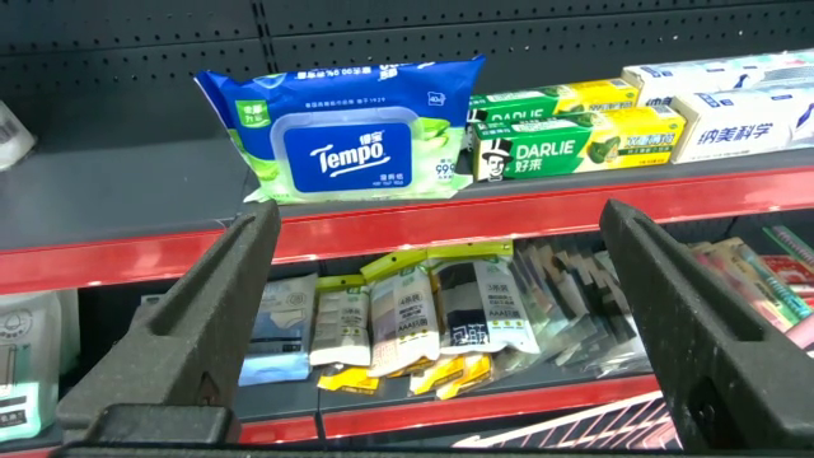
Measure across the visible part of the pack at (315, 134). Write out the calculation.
Physical size ≈ 18.9 cm
Edge pixels: (232, 139), (465, 127)
Size in the image = √((465 - 232)² + (139 - 127)²) = 233 px
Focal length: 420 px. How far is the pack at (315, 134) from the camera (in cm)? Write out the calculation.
Depth = focal length · physical size / size in the image = 420 · 18.9 / 233 = 34.1 cm
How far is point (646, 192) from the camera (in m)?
0.394
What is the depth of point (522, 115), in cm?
42.7
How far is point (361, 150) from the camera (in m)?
0.340
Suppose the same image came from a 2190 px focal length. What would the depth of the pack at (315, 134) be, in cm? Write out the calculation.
Depth = focal length · physical size / size in the image = 2190 · 18.9 / 233 = 177.6 cm
